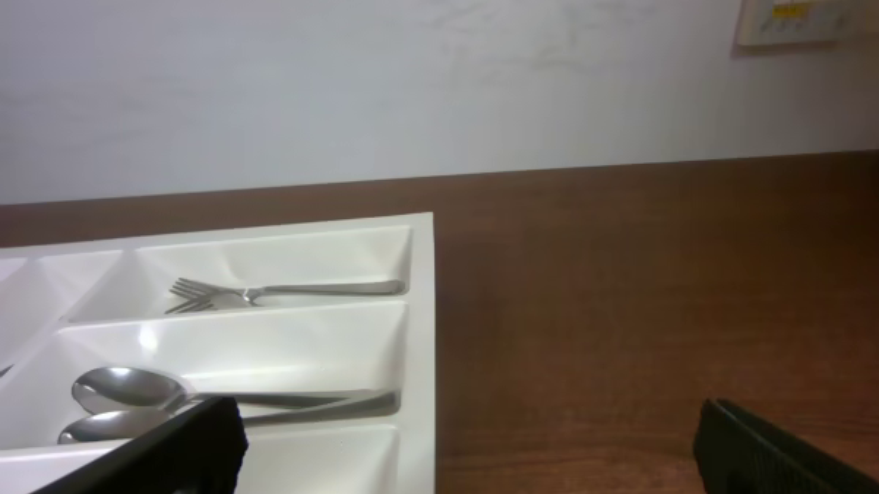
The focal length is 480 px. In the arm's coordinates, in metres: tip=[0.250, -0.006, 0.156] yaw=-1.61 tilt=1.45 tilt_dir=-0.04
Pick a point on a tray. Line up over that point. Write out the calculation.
Tray: at (85, 298)
Going straight down, the gripper lands: below the image
Gap right in the image ~ -0.296 m
Gap up in the image ~ 0.220 m
Image right, in the arm's axes = (cos(yaw), sin(yaw)) = (cos(-1.61), sin(-1.61)) = (-0.039, -0.999)
Image up, in the arm's axes = (-sin(yaw), cos(yaw)) = (0.999, -0.039)
Move = gap right * image right + gap up * image up = -0.296 * (-0.039, -0.999) + 0.220 * (0.999, -0.039) = (0.231, 0.287) m
Target = tip + move = (0.250, -0.006) + (0.231, 0.287) = (0.481, 0.281) m
Length of the move = sqrt(0.231**2 + 0.287**2) = 0.368 m
Lined up to begin with (within 0.02 m)? 0.368 >= 0.02, so no
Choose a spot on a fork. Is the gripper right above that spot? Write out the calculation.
Fork: at (190, 290)
Going straight down, the gripper lands: below the image
Gap right in the image ~ -0.246 m
Gap up in the image ~ 0.264 m
Image right, in the arm's axes = (cos(yaw), sin(yaw)) = (cos(-1.61), sin(-1.61)) = (-0.039, -0.999)
Image up, in the arm's axes = (-sin(yaw), cos(yaw)) = (0.999, -0.039)
Move = gap right * image right + gap up * image up = -0.246 * (-0.039, -0.999) + 0.264 * (0.999, -0.039) = (0.273, 0.235) m
Target = tip + move = (0.250, -0.006) + (0.273, 0.235) = (0.523, 0.229) m
Length of the move = sqrt(0.273**2 + 0.235**2) = 0.360 m
Lined up (within 0.02 m)? 0.360 >= 0.02, so no
